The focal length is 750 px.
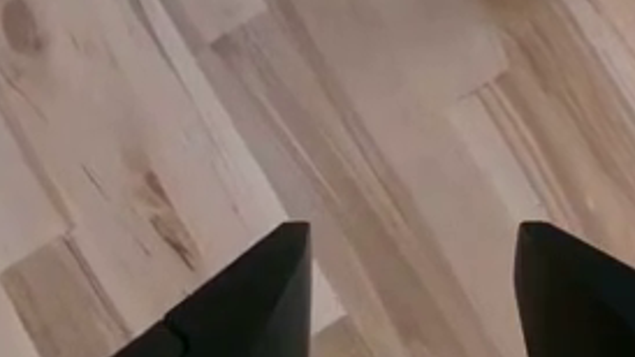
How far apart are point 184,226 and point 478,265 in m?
0.138

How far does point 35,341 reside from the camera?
361 millimetres

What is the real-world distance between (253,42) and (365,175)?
0.084m

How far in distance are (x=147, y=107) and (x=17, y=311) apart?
11.2 centimetres

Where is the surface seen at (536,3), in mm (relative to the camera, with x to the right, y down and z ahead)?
(106, -84, 353)

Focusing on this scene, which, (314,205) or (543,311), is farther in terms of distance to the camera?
(314,205)

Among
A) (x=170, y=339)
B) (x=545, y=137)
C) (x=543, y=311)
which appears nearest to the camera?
(x=170, y=339)

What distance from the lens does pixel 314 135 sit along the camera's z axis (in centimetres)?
35.8

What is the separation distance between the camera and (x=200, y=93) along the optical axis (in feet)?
1.194

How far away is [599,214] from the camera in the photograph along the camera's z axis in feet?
1.126

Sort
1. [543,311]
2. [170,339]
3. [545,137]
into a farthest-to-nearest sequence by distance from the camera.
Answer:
[545,137]
[543,311]
[170,339]

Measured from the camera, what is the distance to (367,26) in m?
0.359

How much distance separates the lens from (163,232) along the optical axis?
36.0cm

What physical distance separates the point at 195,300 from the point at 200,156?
0.937ft

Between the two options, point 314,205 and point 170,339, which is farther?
point 314,205

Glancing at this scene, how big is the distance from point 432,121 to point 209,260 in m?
0.123

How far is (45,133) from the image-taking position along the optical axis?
36.9cm

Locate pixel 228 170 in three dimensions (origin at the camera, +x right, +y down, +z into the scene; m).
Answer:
(-0.042, -0.004, 0.360)

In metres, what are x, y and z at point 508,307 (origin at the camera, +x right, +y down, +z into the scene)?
(0.087, 0.058, 0.344)

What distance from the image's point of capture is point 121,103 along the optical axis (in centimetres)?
36.7

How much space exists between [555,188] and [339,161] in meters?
0.101

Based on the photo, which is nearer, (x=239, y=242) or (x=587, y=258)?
(x=587, y=258)

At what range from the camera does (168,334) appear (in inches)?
2.85
